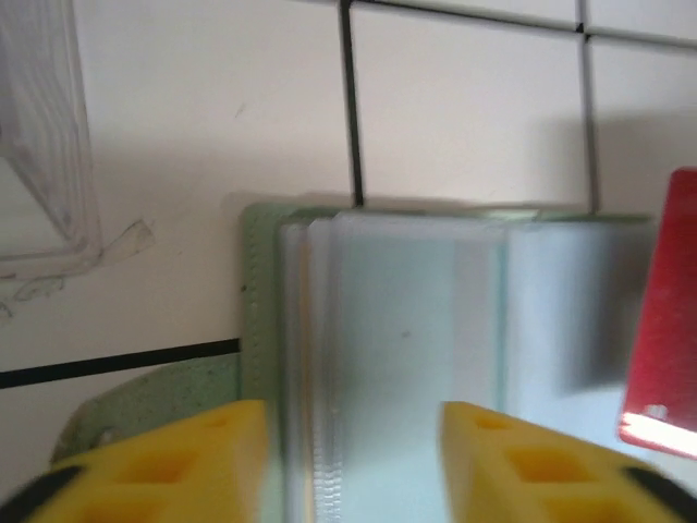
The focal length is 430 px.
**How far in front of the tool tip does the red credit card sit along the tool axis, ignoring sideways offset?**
2.7 cm

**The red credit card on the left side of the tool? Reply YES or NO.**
NO

